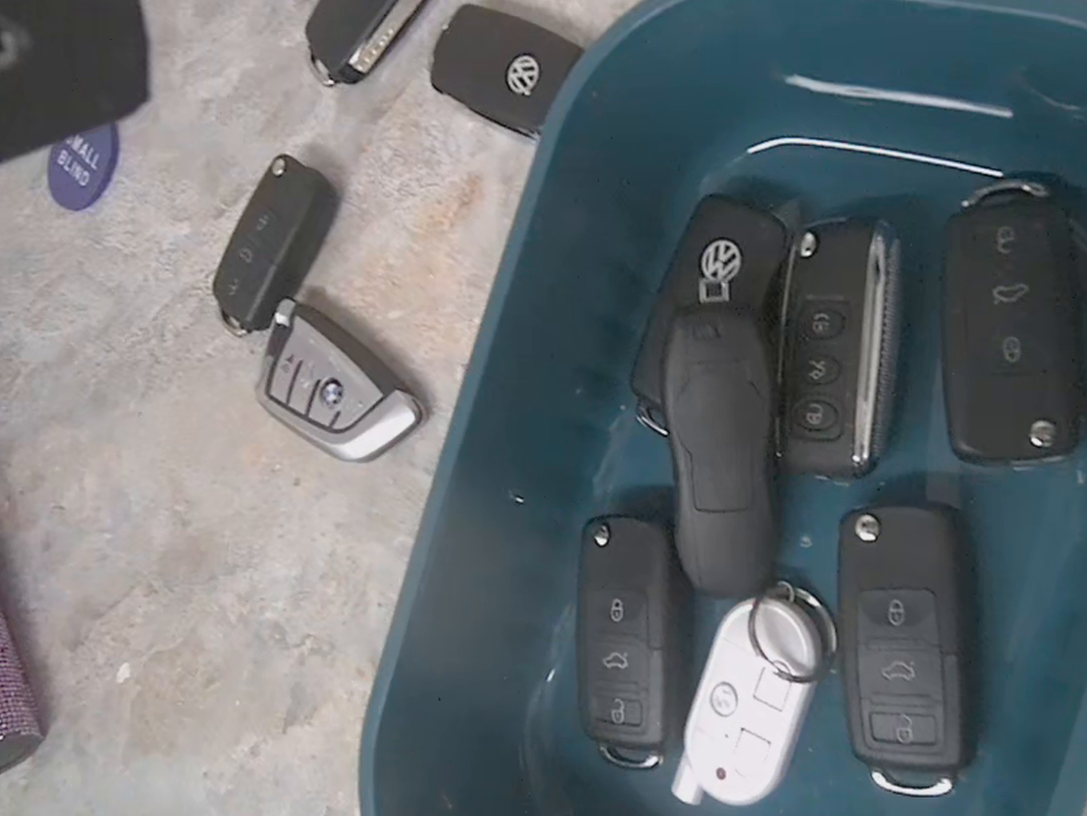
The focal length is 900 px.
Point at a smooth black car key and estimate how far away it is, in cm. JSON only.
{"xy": [629, 573], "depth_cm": 26.7}
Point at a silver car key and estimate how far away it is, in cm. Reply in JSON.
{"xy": [334, 400], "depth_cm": 33.7}
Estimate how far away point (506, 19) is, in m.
0.324
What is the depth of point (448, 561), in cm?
24.8
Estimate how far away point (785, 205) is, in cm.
27.6
